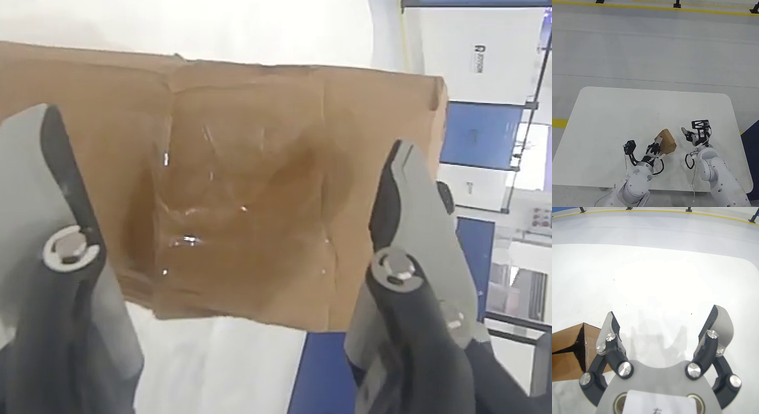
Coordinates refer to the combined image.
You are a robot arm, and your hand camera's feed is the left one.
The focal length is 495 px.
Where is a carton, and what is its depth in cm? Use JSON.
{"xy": [238, 91], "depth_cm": 14.7}
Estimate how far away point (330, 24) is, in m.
0.512
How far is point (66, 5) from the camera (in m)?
0.200
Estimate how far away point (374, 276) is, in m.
0.090
